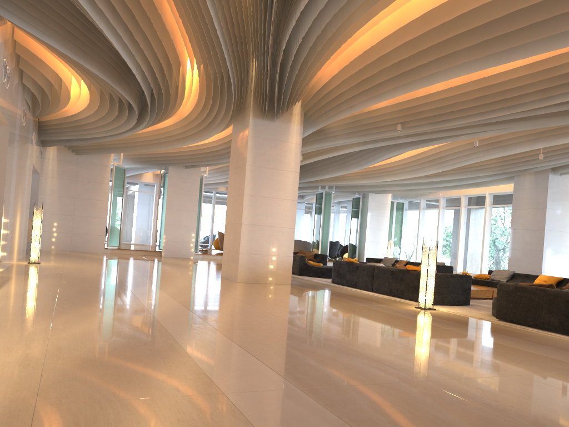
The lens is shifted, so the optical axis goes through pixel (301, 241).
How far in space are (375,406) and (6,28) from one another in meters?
7.90

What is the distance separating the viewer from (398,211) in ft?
80.0

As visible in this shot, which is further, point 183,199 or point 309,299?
point 183,199

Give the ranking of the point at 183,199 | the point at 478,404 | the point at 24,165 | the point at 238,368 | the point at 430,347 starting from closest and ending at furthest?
the point at 478,404
the point at 238,368
the point at 430,347
the point at 24,165
the point at 183,199

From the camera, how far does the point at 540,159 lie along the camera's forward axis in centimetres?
1248

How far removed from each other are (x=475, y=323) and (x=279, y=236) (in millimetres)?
5054

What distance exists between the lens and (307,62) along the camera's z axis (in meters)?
7.93

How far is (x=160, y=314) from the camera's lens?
5617mm

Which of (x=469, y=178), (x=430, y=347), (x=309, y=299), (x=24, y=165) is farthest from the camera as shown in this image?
(x=469, y=178)

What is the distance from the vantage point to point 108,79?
869 centimetres

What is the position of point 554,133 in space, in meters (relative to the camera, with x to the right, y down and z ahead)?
(5.39, -2.32, 10.51)

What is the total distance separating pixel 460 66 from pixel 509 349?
13.6ft

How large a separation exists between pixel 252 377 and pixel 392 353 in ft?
5.31

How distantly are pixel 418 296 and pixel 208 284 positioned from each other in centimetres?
401

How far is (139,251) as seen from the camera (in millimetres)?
19072

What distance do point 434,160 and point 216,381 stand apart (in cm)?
1317

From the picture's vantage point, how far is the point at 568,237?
14.8 m

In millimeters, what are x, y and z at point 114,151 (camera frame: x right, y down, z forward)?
(-6415, -3095, 16870)

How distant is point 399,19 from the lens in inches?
261

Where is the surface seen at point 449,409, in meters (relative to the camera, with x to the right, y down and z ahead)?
(0.90, 1.02, 3.00)

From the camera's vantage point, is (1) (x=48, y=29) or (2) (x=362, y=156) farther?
(2) (x=362, y=156)

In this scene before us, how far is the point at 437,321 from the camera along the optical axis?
6835 millimetres

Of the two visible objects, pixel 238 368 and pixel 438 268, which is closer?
pixel 238 368
